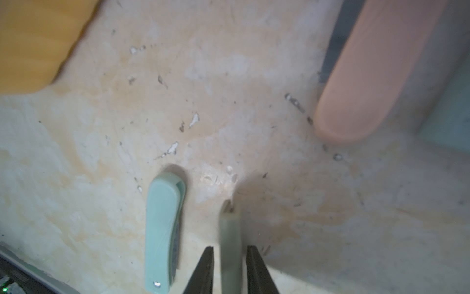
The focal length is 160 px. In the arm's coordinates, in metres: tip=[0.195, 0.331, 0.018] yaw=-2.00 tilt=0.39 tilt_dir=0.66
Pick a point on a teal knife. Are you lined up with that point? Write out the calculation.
Teal knife: pixel (163, 234)
Where the gripper would land: (232, 249)
Offset right in the image ≈ -0.044 m
Offset up in the image ≈ 0.002 m
Image right, in the arm's axes = (cos(yaw), sin(yaw)) = (cos(-2.00), sin(-2.00)) = (-0.416, -0.909)
Image up, in the arm's axes = (-sin(yaw), cos(yaw)) = (0.909, -0.416)
Move = offset right × image right + offset up × image up = -0.044 × (-0.416, -0.909) + 0.002 × (0.909, -0.416) = (0.020, 0.039) m
Target = tip + move = (0.195, 0.331) + (0.020, 0.039) = (0.215, 0.370) m
Distance to move = √(0.020² + 0.039²) = 0.044 m
Lined up (within 0.02 m)? 0.044 ≥ 0.02, so no
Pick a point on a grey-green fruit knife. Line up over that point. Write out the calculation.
Grey-green fruit knife: pixel (230, 229)
Where the gripper would land: (232, 249)
Offset right in the image ≈ 0.001 m
Offset up in the image ≈ 0.019 m
Image right, in the arm's axes = (cos(yaw), sin(yaw)) = (cos(-2.00), sin(-2.00)) = (-0.416, -0.909)
Image up, in the arm's axes = (-sin(yaw), cos(yaw)) = (0.909, -0.416)
Move = offset right × image right + offset up × image up = 0.001 × (-0.416, -0.909) + 0.019 × (0.909, -0.416) = (0.017, -0.009) m
Target = tip + move = (0.195, 0.331) + (0.017, -0.009) = (0.212, 0.322) m
Distance to move = √(0.017² + (-0.009)²) = 0.019 m
Lined up before moving (within 0.02 m)? 0.019 < 0.02, so yes
